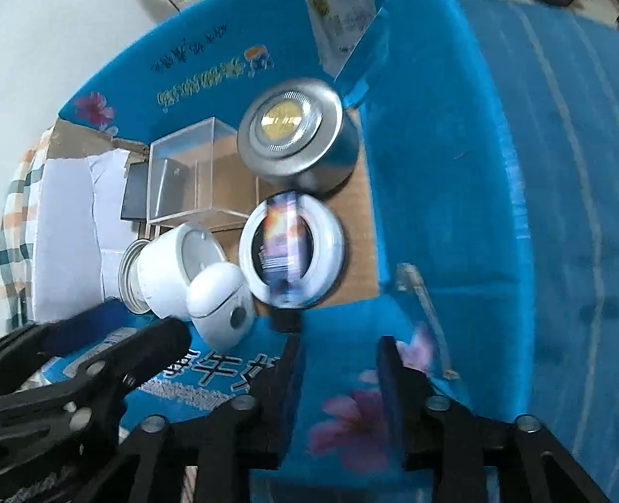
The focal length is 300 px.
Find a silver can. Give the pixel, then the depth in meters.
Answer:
(292, 129), 0.148 meters

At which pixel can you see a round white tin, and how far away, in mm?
(329, 240), 161 mm

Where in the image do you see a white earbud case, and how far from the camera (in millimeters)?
(221, 305), 167 millimeters

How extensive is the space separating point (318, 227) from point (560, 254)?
0.524ft

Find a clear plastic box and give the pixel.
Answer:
(193, 174)

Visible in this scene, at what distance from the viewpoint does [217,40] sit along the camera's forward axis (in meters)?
0.156

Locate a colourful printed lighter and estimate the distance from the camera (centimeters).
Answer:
[285,248], 16.7 centimeters

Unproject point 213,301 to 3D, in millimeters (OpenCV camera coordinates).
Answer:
(-55, 27, 165)

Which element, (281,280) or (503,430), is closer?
(503,430)

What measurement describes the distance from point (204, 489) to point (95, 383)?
4.7cm

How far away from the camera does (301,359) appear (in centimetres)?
11.4

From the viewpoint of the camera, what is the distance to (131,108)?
0.205 meters

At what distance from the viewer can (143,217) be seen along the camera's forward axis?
21.8 cm

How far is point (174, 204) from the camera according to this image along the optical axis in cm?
22.9

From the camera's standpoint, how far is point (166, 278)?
16.3cm

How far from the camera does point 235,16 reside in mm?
140

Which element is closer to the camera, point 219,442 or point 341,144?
point 219,442

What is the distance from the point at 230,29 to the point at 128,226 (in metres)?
0.198

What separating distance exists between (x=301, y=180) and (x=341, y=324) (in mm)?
85

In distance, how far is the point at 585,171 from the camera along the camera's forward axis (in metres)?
0.143

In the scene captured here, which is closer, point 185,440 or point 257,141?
point 185,440

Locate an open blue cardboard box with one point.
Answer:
[440, 188]

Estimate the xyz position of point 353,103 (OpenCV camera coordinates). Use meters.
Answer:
(0.028, -0.102, 0.189)
